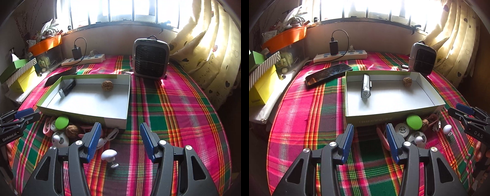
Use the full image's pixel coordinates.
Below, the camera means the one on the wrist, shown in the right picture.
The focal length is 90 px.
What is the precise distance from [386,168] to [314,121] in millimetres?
159

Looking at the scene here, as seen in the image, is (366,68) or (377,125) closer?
(377,125)

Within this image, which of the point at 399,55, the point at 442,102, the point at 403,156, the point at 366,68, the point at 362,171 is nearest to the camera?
the point at 403,156

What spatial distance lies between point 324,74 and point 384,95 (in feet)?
0.645

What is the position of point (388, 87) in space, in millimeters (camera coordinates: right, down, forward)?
(53, -42, 252)

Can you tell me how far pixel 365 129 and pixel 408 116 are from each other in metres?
0.081

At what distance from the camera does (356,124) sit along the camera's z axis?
15.9cm

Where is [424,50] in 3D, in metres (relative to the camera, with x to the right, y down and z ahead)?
(0.204, -0.195, 0.263)

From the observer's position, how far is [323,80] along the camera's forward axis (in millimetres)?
248

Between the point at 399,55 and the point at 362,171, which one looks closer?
the point at 362,171

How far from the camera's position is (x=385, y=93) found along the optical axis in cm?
23.3

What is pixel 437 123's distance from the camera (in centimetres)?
16.8

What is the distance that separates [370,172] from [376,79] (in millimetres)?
232

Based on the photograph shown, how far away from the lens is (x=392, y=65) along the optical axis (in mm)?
373

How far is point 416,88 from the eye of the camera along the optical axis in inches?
10.36

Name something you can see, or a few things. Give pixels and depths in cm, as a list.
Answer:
- phone (329,74): 26.6 cm

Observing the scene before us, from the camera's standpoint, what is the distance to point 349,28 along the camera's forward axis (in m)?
0.397

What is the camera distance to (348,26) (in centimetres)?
38.6
